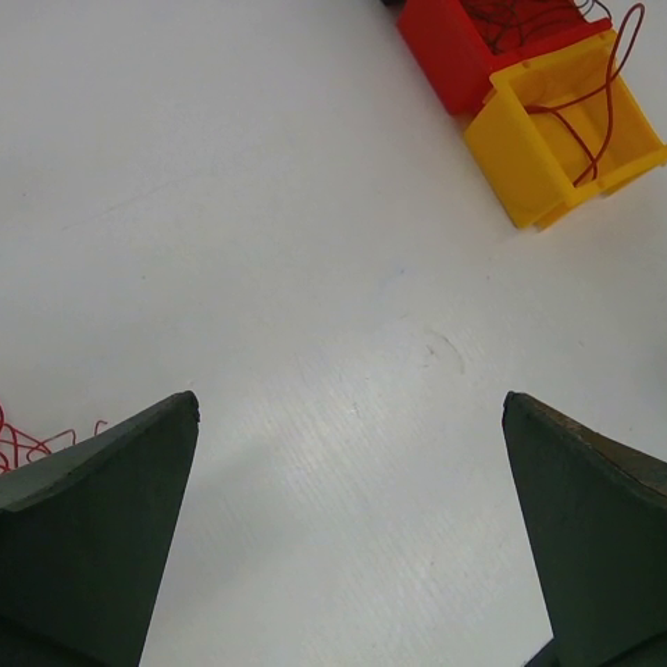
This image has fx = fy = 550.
lateral offset of the yellow plastic bin near <528, 156> from the gripper fingers? (in inches) Round it. Write numbers in words.
five inches right
How much further along its pointing direction must the tool tip go to reach the level of the red bin near <449, 45>? (in inches) Round it. Write numbers in words.
fifteen inches
In the direction the gripper is pointing, how far off is the yellow plastic bin near <528, 156>? (in inches) Round it. Write numbers in words.
twelve inches
Lateral offset, tool tip to the red bin near <449, 45>? (in inches) Round it. Write numbers in words.
three inches right
